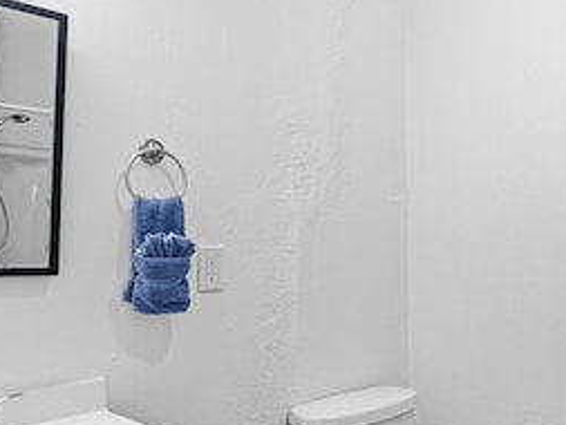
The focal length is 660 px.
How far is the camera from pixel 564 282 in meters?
1.82

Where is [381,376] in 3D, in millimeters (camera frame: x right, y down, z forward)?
(342, 568, 2233)

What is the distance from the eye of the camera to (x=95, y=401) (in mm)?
1670

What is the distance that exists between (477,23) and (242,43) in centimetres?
77

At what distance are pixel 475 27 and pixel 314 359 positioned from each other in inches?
47.2

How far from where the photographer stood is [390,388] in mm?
2172

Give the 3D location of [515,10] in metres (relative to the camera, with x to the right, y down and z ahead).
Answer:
(0.73, -0.64, 2.02)

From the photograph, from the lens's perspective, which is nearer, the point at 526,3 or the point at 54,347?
the point at 54,347

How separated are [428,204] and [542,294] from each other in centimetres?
55

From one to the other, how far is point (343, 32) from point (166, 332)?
3.63 ft

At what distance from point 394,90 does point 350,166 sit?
36cm

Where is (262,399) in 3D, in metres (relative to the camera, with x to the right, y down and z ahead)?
(-0.05, 0.55, 1.96)

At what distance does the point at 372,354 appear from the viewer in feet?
7.28

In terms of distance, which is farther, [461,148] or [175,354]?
[461,148]

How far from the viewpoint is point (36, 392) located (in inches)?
63.4

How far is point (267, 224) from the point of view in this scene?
2009 mm

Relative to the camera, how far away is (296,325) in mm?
2042

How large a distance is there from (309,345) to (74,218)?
2.53 ft

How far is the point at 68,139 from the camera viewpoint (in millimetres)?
1718

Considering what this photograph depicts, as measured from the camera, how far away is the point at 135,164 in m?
1.80
